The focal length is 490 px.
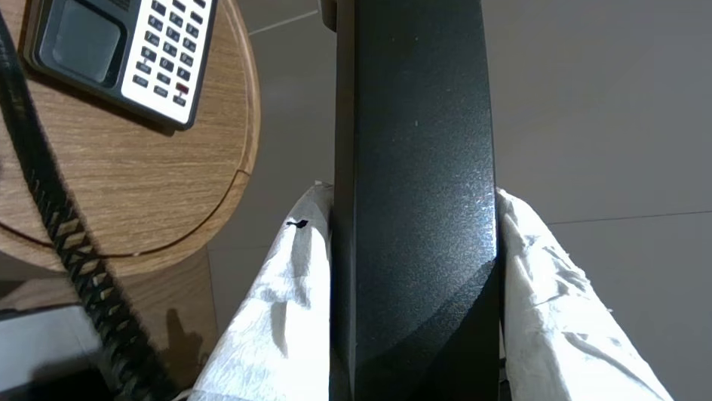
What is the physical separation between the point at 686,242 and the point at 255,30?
3.216 feet

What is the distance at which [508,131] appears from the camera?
94.0cm

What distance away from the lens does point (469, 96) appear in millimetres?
106

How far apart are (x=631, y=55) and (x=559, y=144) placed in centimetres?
18.7

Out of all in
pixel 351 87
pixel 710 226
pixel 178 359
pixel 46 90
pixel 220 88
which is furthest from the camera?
pixel 178 359

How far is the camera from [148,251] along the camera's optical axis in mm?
483

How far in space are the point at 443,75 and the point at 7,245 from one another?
0.388m

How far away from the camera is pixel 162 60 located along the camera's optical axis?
47.5 centimetres

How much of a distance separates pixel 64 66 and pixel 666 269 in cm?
90.0

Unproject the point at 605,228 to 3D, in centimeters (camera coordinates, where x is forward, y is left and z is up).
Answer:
(86.0, -44.8, -5.0)

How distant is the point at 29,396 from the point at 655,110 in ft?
3.529

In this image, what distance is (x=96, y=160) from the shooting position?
1.467ft

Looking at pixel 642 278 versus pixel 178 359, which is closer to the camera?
pixel 642 278

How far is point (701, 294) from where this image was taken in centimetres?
78.7

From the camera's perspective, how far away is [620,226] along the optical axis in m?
0.848

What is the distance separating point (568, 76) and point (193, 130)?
2.223 feet

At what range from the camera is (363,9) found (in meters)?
0.108

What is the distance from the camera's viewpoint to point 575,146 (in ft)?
2.904

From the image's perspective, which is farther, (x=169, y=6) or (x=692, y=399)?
(x=692, y=399)

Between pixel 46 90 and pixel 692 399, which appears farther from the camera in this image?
pixel 692 399

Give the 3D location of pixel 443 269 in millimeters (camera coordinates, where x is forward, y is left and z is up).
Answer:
(95, -17, -14)

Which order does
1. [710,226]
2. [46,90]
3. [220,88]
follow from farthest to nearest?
[710,226]
[220,88]
[46,90]

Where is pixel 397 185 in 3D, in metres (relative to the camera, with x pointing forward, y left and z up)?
(0.099, -0.009, 0.003)
